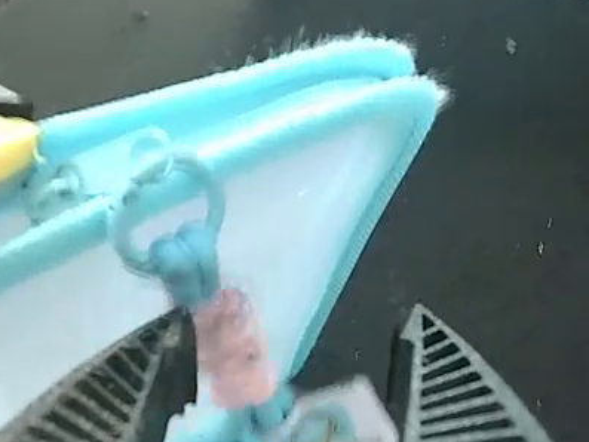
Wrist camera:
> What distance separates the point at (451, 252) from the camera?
33.1 centimetres
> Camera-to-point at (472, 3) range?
44.9 centimetres
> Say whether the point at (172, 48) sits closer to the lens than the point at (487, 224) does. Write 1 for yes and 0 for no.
0
